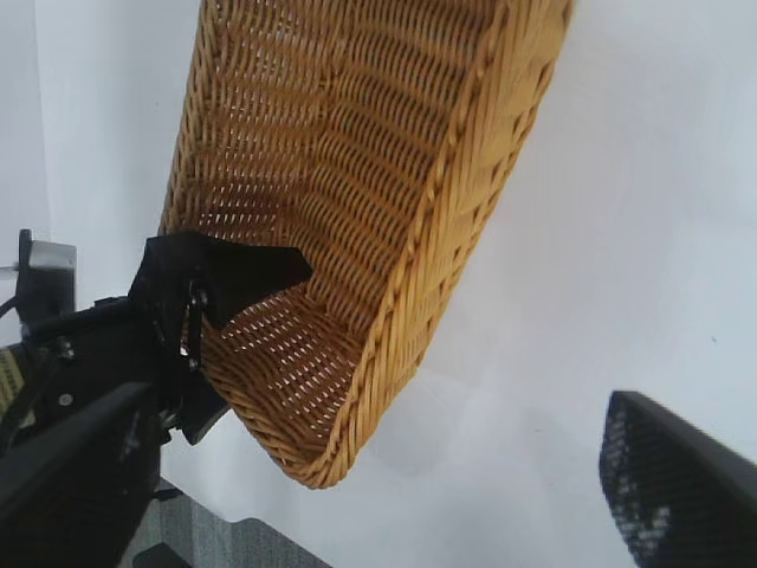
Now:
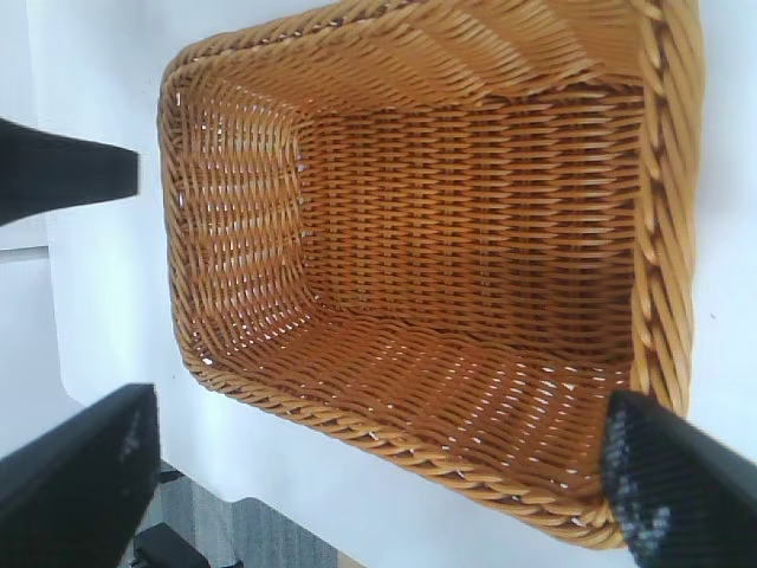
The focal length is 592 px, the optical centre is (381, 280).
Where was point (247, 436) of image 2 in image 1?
[247, 452]
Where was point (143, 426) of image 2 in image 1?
on the gripper
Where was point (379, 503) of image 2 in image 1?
[379, 522]
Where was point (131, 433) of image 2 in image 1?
on the gripper
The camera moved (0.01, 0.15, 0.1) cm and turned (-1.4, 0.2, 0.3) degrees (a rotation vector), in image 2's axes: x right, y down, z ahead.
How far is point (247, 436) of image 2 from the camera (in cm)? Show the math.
Same point in image 1: (247, 452)
Lens distortion: small
With the camera's turn undone = (247, 452) rotated by (1.4, -0.2, -0.3) degrees = (247, 437)
Disparity in y = 437 - 436 = 1 px, too small to triangulate
Estimated depth ≈ 48.0 cm
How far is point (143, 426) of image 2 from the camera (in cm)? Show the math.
Same point in image 1: it moves with the camera, so can't triangulate
Estimated depth ≈ 11.1 cm
